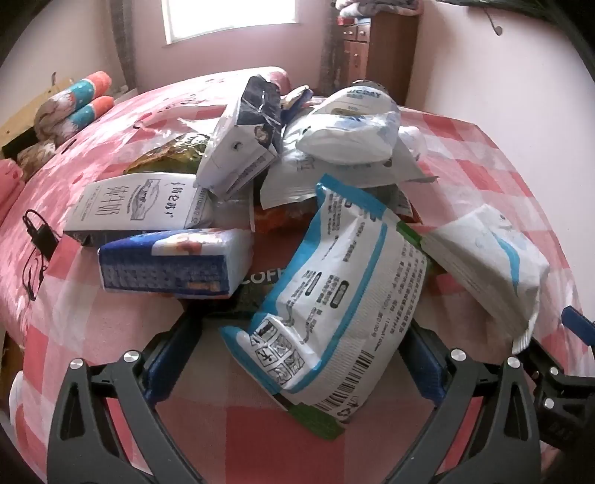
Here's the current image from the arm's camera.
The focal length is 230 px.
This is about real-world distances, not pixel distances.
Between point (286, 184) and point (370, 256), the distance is six centimetres.
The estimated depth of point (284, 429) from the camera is eight centimetres.
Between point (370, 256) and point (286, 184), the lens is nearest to point (370, 256).
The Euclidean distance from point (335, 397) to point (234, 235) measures eight centimetres.
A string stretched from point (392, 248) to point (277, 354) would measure six centimetres.
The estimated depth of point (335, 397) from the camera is seven centimetres.
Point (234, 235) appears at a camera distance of ten centimetres.
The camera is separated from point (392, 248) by nine centimetres.
